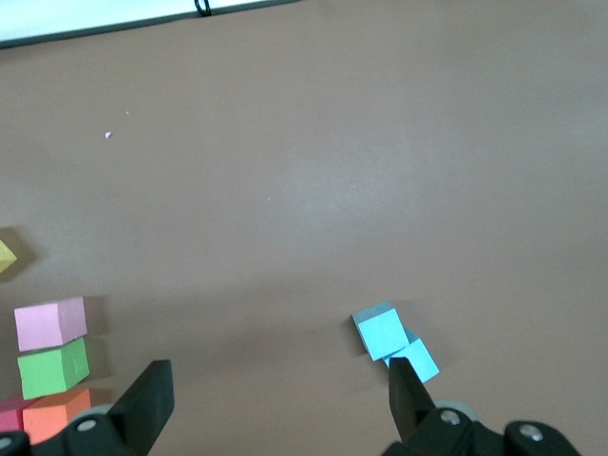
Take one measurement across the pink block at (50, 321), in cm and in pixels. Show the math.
Real size ≈ 6.1 cm
Edge pixels: (47, 303), (55, 346)
Apparent size = sqrt((55 - 47)^2 + (346 - 303)^2) = 44 px
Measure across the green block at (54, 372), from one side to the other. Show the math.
Real size ≈ 6.1 cm
Edge pixels: (47, 350), (60, 391)
Apparent size = sqrt((60 - 47)^2 + (391 - 350)^2) = 43 px
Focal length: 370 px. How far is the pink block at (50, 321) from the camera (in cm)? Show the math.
Depth = focal length * real size / apparent size = 370 * 6.1 / 44 = 51.3 cm
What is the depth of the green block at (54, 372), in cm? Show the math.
Depth = focal length * real size / apparent size = 370 * 6.1 / 43 = 52.5 cm
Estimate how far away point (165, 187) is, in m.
0.577
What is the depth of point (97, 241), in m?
0.573
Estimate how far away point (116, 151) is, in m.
0.575
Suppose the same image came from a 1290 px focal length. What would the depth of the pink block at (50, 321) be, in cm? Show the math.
Depth = focal length * real size / apparent size = 1290 * 6.1 / 44 = 178.8 cm
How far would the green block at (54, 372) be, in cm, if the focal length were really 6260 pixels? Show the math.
Depth = focal length * real size / apparent size = 6260 * 6.1 / 43 = 888.0 cm
